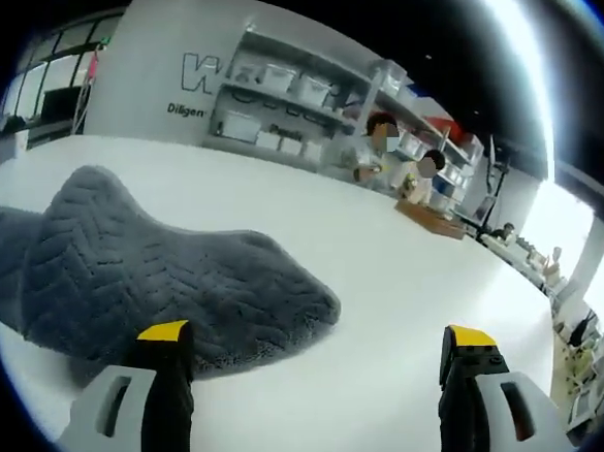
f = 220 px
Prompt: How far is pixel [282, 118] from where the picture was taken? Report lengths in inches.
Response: 94.2 in or so.

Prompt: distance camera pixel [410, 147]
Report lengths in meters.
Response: I'd say 2.505 m.

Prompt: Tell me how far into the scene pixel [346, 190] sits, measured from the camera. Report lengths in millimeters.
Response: Looks like 949 mm.

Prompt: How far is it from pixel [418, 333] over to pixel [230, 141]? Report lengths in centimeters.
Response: Roughly 209.1 cm in a straight line.

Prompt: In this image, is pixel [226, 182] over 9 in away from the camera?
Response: Yes.

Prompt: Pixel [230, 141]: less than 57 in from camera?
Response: No.

